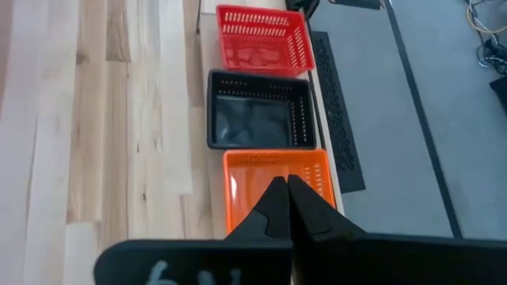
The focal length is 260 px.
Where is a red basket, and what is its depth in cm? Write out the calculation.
Position in the image: (264, 39)
Endpoints: (220, 37), (309, 46)
Apparent size = √((309 − 220)² + (46 − 37)²) = 89 px
Real size ≈ 15.8 cm
Distance = focal length × real size ÷ apparent size = 260 × 15.8 ÷ 89 = 46.2 cm
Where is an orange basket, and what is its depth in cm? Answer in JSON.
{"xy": [252, 166], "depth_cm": 39.5}
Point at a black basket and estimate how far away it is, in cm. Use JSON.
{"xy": [259, 105], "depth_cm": 43.4}
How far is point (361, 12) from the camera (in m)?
1.916
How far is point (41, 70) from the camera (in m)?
0.399
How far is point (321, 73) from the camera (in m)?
0.909
